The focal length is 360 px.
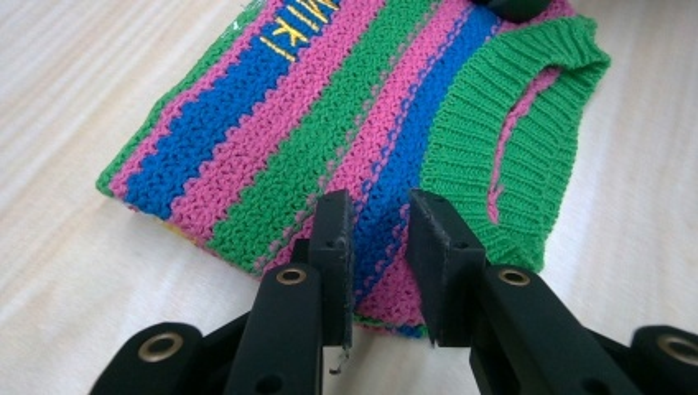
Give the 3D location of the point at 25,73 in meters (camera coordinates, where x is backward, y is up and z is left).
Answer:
(-0.143, 0.050, 0.130)

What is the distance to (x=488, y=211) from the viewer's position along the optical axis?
0.337 ft

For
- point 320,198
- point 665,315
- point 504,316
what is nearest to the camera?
point 504,316

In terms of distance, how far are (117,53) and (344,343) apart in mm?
150

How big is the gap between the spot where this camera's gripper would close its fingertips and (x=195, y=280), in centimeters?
6.3

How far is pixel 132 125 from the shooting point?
136 mm

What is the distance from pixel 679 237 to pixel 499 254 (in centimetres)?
7.9

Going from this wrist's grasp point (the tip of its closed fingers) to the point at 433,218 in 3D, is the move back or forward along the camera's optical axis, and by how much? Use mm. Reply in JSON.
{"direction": "back", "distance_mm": 31}

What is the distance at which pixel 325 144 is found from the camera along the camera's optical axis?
103 millimetres

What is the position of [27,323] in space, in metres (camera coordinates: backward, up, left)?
(-0.112, -0.040, 0.101)

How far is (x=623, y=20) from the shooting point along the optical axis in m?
0.158

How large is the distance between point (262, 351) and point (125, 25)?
16.2 centimetres

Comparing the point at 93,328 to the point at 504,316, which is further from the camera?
the point at 93,328

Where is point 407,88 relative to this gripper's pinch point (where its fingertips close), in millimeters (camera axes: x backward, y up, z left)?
(-1, 43, -9)

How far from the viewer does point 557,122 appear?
12.1cm

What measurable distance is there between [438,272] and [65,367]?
116 mm

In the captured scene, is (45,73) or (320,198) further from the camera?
(45,73)

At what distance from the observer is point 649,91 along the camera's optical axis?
0.146m

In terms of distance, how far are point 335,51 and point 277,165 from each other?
0.149 ft

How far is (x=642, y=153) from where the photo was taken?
136 millimetres

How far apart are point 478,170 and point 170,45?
134 millimetres

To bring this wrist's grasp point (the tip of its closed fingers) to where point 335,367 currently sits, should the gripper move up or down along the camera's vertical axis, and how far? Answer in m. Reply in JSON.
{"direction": "down", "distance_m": 0.045}

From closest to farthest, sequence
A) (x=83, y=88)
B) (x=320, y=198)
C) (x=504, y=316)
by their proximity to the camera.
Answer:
(x=504, y=316), (x=320, y=198), (x=83, y=88)

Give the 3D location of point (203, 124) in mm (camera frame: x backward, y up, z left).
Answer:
(-99, 20, 40)

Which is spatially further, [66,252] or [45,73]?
[45,73]

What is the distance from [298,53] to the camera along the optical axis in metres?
0.114

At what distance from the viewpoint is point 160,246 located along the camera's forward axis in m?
0.121
